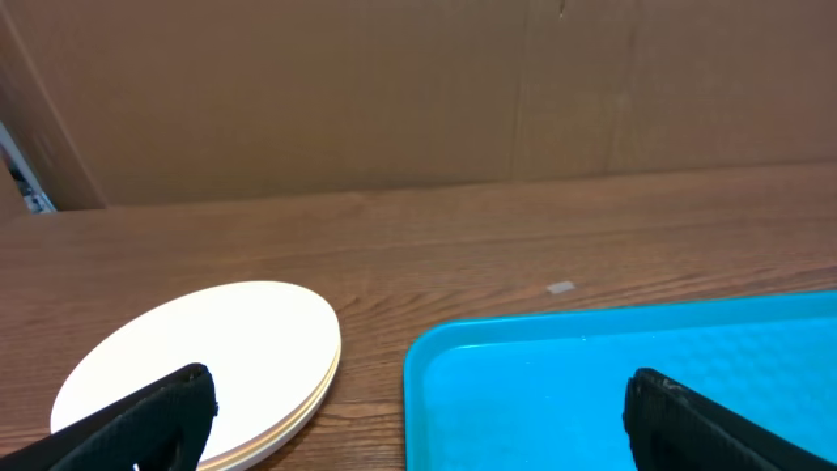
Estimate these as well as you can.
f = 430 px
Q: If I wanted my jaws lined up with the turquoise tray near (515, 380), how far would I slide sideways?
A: About 6.9 cm right.
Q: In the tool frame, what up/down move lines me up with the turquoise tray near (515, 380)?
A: It's 15.7 cm down in the gripper's frame.
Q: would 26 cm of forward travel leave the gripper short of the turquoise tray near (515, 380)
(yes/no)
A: no
